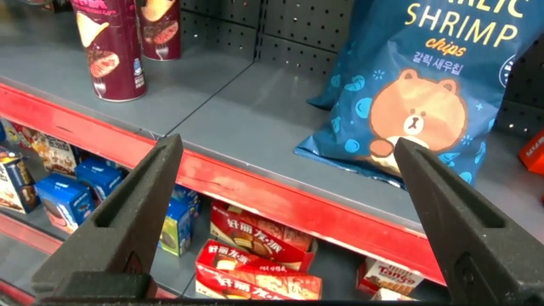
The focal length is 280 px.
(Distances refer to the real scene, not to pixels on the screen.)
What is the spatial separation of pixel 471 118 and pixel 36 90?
49.5cm

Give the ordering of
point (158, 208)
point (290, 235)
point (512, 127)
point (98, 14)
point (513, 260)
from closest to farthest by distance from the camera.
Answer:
point (513, 260) → point (158, 208) → point (98, 14) → point (512, 127) → point (290, 235)

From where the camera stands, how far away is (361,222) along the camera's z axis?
282 mm

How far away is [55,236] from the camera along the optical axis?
0.597 metres

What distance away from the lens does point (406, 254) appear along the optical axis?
0.928 feet

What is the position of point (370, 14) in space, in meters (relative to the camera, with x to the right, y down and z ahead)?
(0.102, -0.142, 0.286)

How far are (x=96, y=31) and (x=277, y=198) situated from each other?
10.40 inches

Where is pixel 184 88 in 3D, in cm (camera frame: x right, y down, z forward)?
(-12.6, -9.3, 40.6)

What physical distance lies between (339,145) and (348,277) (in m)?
0.467

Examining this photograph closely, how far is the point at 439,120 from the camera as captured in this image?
26.3cm

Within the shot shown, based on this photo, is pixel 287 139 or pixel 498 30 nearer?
pixel 498 30

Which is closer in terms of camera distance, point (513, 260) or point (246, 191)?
point (513, 260)

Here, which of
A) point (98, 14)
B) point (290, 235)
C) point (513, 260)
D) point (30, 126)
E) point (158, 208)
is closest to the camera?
point (513, 260)

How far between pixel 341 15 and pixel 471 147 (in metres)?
0.288

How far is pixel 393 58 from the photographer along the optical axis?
26.0cm

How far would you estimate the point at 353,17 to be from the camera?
37.2 centimetres

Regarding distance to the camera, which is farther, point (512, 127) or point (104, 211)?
point (512, 127)

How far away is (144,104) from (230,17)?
24.2 cm

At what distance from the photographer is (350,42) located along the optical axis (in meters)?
0.372

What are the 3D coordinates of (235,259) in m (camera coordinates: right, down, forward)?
(-0.069, 0.204, 0.527)

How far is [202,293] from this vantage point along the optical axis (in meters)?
0.559

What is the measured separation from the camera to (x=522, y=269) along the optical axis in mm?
65

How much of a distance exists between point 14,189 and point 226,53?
53.2 cm
